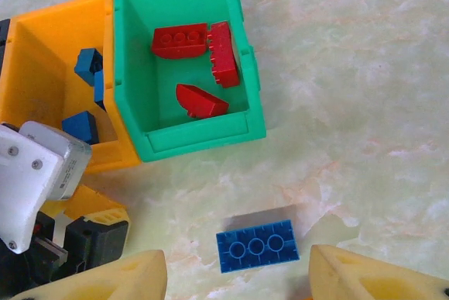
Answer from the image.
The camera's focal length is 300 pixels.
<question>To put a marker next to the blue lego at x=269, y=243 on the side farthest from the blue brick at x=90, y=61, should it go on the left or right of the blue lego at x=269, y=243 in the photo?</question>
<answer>Right</answer>
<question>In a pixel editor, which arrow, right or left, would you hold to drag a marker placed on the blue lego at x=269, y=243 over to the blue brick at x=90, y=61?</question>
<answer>Left</answer>
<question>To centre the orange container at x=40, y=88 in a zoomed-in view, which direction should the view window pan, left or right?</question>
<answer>Left</answer>
